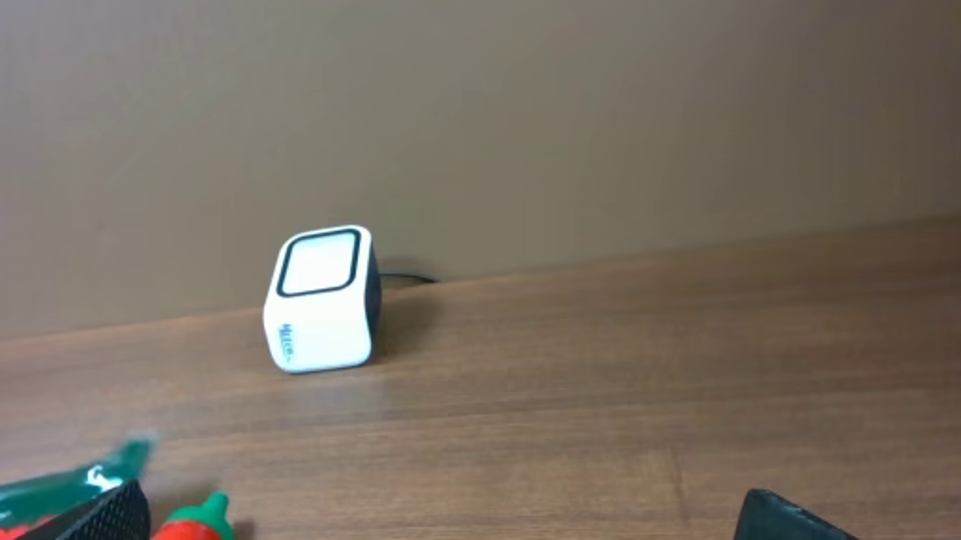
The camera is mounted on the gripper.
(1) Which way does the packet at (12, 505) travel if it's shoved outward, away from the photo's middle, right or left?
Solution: left
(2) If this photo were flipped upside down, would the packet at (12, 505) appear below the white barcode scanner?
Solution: no
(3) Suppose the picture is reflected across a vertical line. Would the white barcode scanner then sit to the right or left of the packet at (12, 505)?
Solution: left
